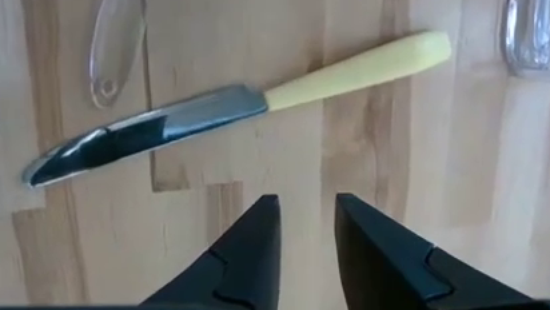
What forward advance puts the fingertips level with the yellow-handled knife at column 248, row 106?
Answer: About 10.3 cm.
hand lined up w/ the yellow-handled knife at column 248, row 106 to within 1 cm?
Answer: No.
